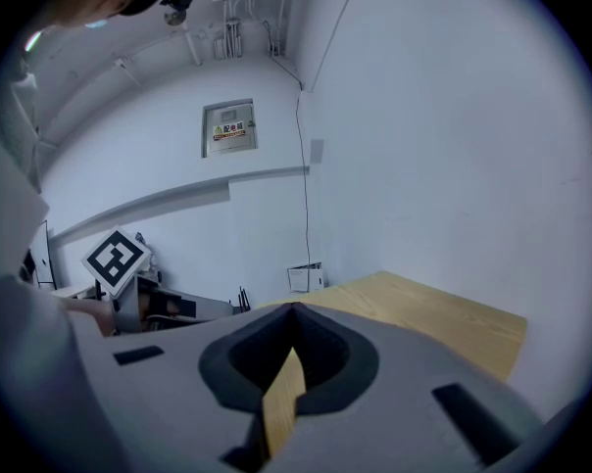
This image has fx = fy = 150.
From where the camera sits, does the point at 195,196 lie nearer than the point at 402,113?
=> no
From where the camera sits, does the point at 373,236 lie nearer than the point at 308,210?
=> yes
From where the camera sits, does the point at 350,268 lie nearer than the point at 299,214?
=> yes
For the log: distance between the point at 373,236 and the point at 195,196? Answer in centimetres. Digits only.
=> 135.5
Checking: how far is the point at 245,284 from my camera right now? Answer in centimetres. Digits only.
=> 111.6
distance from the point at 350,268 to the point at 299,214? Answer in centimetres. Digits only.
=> 55.5
